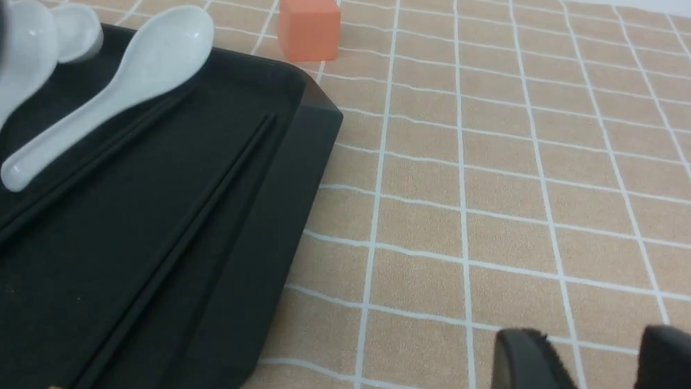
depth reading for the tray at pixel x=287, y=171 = 0.354 meters
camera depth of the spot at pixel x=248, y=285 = 0.288 meters
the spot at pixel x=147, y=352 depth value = 0.272 meters
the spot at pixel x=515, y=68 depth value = 0.525 meters
